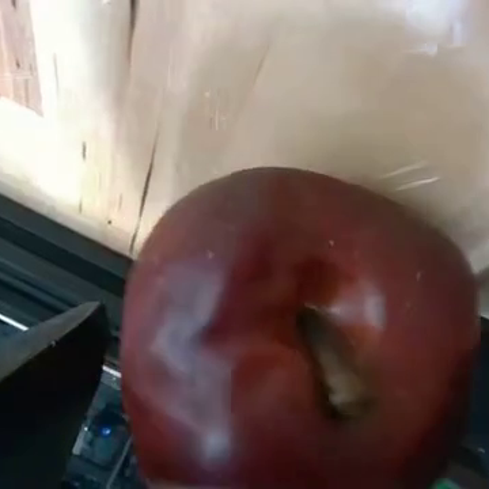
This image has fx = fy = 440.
You're looking through the wrist camera. How would you move to aim straight at the maroon apple, in centimetres? A rough figure will do. Spell it out.
Zero centimetres to the right, two centimetres up.

